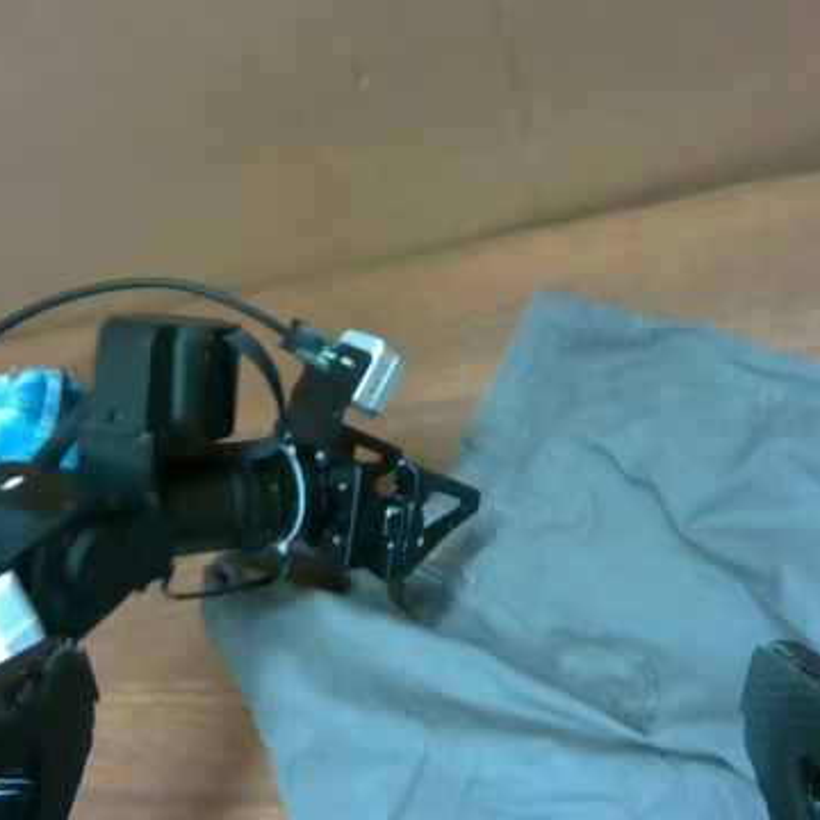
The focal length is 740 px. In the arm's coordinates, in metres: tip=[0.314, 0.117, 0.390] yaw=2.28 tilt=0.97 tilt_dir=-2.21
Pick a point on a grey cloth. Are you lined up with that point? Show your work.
Grey cloth: pixel (745, 499)
Going straight down, the gripper lands at: (626, 785)
Gap right in the image ≈ 0.097 m
Gap up in the image ≈ 0.168 m
Image right, in the arm's axes = (cos(yaw), sin(yaw)) = (cos(2.28), sin(2.28)) = (-0.651, 0.759)
Image up, in the arm's axes = (-sin(yaw), cos(yaw)) = (-0.759, -0.651)
Move = gap right × image right + gap up × image up = 0.097 × (-0.651, 0.759) + 0.168 × (-0.759, -0.651) = (-0.191, -0.036) m
New position = tip + move = (0.314, 0.117) + (-0.191, -0.036) = (0.123, 0.081) m
Distance to move = √((-0.191)² + (-0.036)²) = 0.194 m
Lined up (within 0.02 m)? 0.194 ≥ 0.02, so no
